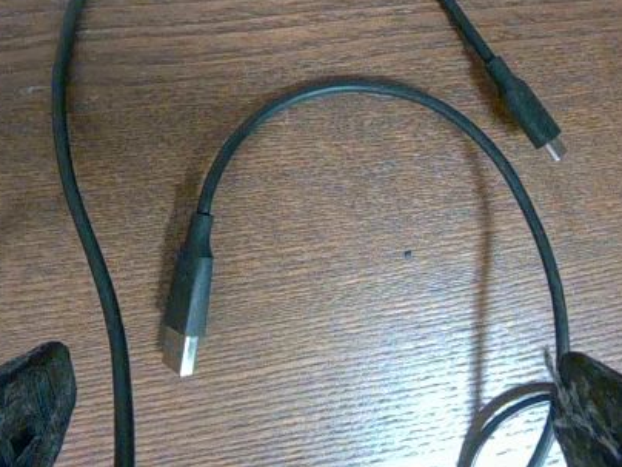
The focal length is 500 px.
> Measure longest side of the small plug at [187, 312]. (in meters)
0.053
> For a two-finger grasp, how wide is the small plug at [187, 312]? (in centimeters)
1.3
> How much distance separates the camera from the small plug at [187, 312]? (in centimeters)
15.7
